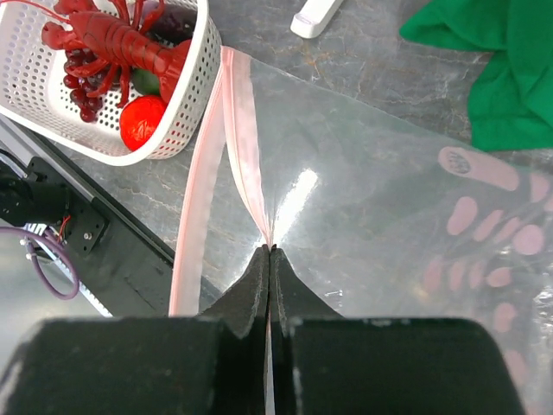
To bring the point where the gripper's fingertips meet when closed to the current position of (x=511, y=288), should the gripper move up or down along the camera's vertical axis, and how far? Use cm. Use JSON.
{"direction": "down", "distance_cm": 5.5}

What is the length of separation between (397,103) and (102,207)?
43.0 centimetres

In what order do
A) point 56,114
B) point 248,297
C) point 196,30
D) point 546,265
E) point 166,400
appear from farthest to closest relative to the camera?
point 56,114 → point 196,30 → point 546,265 → point 248,297 → point 166,400

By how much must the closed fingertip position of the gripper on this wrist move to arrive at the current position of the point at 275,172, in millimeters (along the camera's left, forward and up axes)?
(-2, 250, 63)

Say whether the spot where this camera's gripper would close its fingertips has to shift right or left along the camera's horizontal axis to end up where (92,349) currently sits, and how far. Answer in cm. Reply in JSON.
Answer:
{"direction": "left", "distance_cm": 1.6}

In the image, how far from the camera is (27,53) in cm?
51.5

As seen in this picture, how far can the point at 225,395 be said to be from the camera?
3.9 centimetres

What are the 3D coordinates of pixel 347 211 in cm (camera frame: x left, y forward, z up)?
(-8.1, 37.5, -0.3)

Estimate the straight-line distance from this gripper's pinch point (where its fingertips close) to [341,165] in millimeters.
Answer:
251

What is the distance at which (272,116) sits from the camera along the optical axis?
406 millimetres

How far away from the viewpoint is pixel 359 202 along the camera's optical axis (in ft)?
1.22

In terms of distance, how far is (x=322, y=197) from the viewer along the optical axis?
0.38m

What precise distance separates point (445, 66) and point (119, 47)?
0.37 m

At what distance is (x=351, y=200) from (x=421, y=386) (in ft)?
1.16

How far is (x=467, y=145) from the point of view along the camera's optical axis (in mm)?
339

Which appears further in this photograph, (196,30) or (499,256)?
(196,30)

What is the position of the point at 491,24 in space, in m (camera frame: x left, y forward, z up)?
(-0.200, 0.309, 0.170)

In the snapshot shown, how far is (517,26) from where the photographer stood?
26.5 cm

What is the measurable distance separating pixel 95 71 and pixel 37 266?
32.4 centimetres

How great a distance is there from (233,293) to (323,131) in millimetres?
321

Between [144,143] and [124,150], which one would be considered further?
[124,150]

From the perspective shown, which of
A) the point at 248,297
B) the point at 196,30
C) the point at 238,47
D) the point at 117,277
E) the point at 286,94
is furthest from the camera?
the point at 117,277

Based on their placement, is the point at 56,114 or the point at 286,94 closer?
the point at 286,94

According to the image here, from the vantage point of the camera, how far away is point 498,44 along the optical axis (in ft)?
1.01

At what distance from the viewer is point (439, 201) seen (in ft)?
1.13

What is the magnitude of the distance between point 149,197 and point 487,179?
0.41 m

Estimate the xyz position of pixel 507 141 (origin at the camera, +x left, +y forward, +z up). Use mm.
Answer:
(-224, 321, 64)
